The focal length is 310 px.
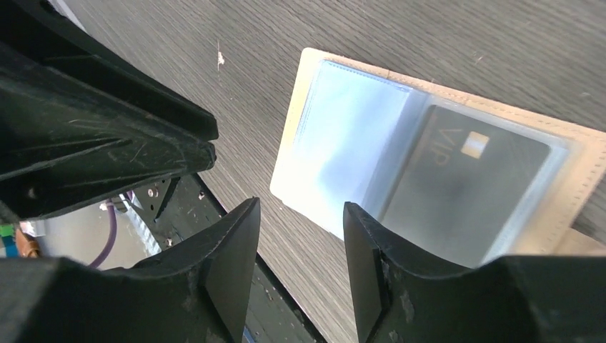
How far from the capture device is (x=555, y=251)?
0.136 meters

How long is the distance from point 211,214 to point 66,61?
17.4 cm

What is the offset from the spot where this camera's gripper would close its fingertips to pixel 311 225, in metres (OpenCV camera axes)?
(0.008, 0.020, 0.064)

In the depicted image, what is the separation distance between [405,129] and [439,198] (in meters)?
0.040

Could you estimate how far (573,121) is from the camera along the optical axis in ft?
0.421

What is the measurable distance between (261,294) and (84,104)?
193 millimetres

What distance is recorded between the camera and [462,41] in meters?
0.148

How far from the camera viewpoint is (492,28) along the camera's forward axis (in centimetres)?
14.0

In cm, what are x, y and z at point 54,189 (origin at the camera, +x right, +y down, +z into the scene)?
(-10.7, 0.7, 13.1)

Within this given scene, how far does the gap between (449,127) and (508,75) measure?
0.108ft

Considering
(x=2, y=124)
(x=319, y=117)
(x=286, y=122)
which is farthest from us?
(x=286, y=122)

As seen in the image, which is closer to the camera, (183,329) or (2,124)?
(183,329)

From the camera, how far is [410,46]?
16.2cm

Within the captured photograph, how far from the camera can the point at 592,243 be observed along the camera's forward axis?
0.129 m

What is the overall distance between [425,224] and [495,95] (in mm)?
72

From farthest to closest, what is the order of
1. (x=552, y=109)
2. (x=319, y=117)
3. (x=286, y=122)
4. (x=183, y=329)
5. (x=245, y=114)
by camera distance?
(x=245, y=114)
(x=286, y=122)
(x=319, y=117)
(x=552, y=109)
(x=183, y=329)

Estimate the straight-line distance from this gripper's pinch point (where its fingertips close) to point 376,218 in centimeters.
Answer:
5.2

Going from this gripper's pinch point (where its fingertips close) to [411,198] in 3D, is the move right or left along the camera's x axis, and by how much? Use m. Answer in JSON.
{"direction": "right", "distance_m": 0.061}

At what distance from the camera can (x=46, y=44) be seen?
0.120 meters

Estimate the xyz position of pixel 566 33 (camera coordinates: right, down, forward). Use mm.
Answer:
(108, -57, 126)

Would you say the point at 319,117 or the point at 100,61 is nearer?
the point at 100,61

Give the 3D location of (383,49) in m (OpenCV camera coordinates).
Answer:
(0.044, -0.068, 0.171)

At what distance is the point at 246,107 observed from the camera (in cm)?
23.7

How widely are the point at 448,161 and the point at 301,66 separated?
0.107 metres

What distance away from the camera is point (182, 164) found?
13.8 centimetres

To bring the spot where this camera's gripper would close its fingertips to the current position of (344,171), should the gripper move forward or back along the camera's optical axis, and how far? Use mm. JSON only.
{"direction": "forward", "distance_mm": 32}

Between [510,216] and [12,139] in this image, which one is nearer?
[12,139]
